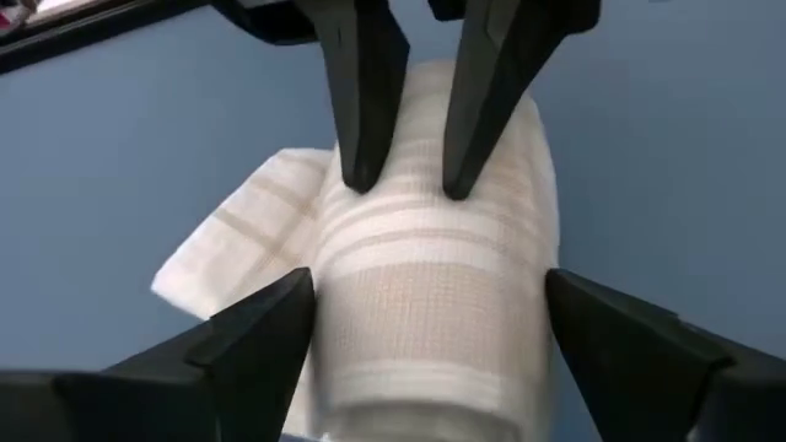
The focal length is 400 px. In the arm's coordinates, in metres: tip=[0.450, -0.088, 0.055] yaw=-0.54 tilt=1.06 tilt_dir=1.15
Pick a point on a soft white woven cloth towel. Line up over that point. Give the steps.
Soft white woven cloth towel: at (429, 295)
Spot straight below the gripper: (433, 295)
Gap right in the picture ≈ 0.001 m
Gap up in the picture ≈ -0.008 m
Picture right, in the arm's axes = (cos(yaw), sin(yaw)) = (cos(-0.54), sin(-0.54)) = (0.858, -0.514)
Picture up, in the arm's axes = (-sin(yaw), cos(yaw)) = (0.514, 0.858)
Move = gap right × picture right + gap up × picture up = 0.001 × (0.858, -0.514) + (-0.008) × (0.514, 0.858) = (-0.003, -0.007) m
Goal = tip + move = (0.450, -0.088) + (-0.003, -0.007) = (0.447, -0.095) m
Distance to move = √((-0.003)² + (-0.007)²) = 0.008 m
Already lined up (within 0.02 m)? 0.008 < 0.02, so yes
